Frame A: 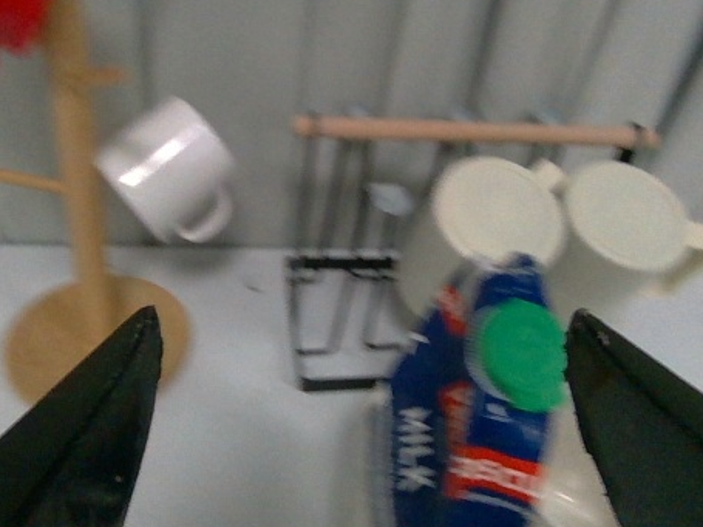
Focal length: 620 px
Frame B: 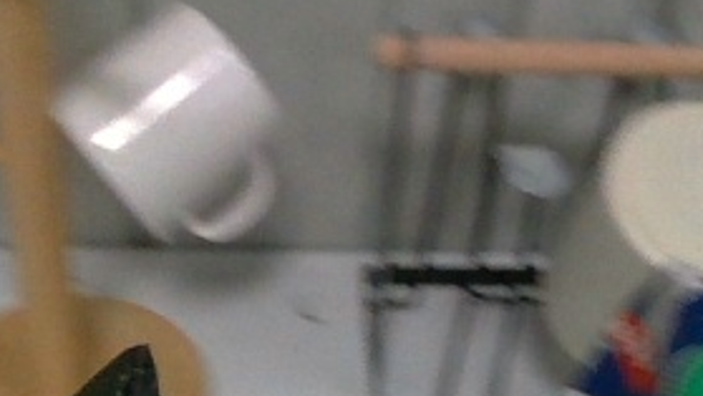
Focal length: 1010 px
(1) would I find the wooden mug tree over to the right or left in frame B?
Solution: left
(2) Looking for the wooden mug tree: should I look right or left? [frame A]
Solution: left
